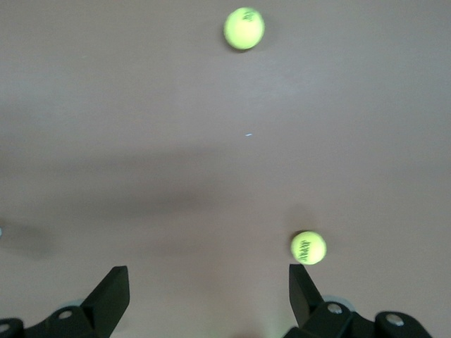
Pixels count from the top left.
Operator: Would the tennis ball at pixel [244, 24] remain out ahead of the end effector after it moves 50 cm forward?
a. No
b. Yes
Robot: a
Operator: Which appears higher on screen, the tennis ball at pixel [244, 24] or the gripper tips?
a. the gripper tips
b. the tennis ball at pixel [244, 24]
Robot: b
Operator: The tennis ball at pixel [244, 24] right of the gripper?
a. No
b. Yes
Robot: b
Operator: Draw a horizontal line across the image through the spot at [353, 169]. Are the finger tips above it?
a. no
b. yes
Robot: a
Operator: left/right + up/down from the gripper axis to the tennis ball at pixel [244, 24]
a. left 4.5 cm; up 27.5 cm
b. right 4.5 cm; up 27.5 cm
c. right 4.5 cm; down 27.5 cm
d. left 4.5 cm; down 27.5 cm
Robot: b
